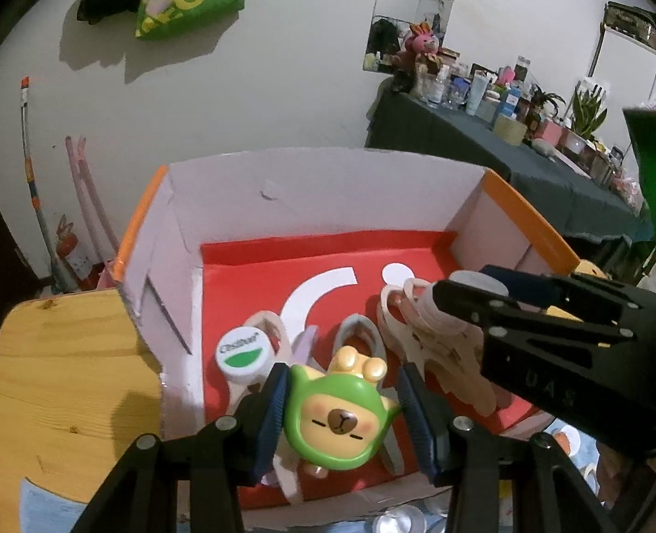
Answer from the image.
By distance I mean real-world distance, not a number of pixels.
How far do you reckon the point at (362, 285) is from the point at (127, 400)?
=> Somewhere around 22.4 cm.
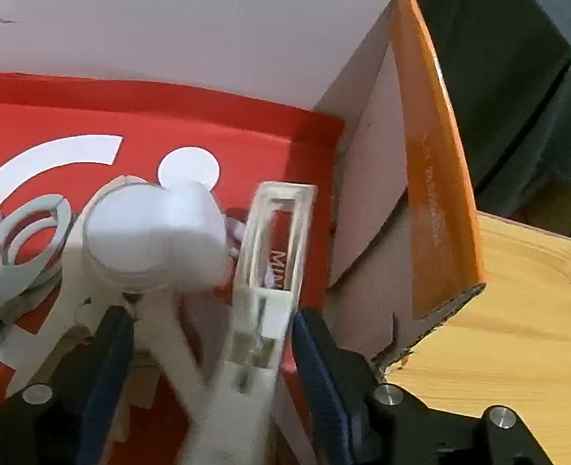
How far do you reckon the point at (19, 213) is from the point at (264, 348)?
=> Somewhere around 13.0 cm.
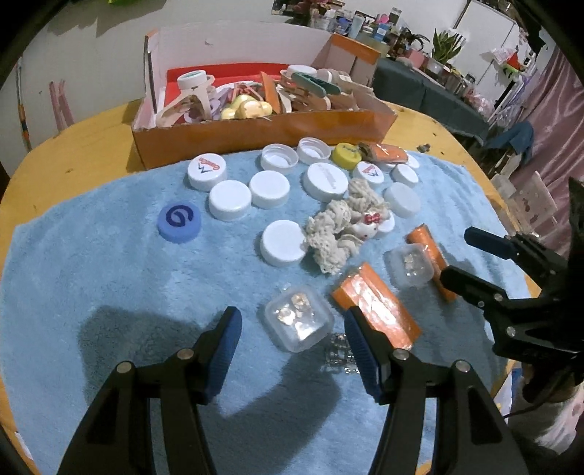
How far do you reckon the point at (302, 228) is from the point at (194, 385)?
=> Somewhere around 11.5 cm.
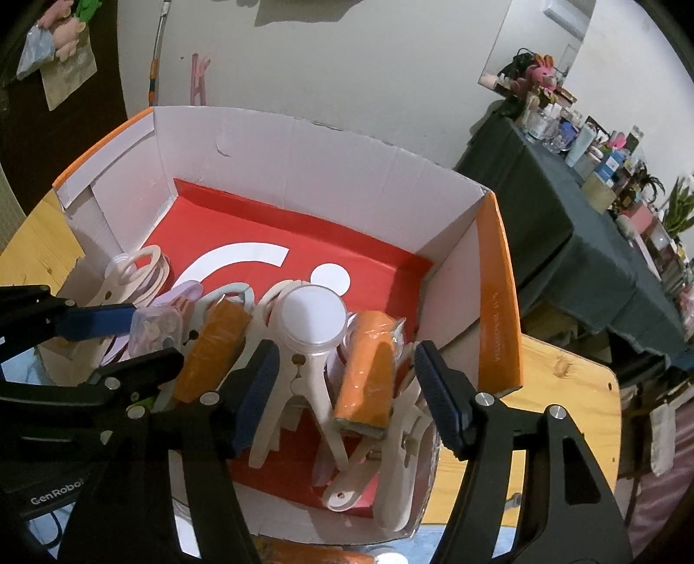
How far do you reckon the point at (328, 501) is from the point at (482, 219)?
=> Somewhere around 18.9 cm.
